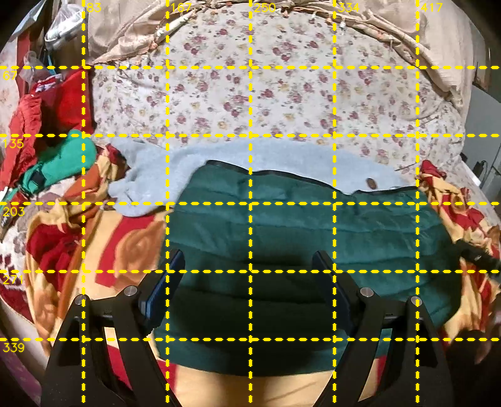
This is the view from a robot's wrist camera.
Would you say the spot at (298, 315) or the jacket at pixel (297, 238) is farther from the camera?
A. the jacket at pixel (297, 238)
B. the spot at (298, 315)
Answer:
A
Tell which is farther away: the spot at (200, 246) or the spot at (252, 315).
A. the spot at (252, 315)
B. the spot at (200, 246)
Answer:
B
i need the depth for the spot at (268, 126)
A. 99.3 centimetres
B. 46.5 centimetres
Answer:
B
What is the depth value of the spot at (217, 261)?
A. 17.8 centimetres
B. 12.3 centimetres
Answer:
A
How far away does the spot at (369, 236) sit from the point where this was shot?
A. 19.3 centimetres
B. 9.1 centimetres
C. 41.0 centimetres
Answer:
A
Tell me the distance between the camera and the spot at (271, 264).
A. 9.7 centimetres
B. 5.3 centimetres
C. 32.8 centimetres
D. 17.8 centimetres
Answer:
D
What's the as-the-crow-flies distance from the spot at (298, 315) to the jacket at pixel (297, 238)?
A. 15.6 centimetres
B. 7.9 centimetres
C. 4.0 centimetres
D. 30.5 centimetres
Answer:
B
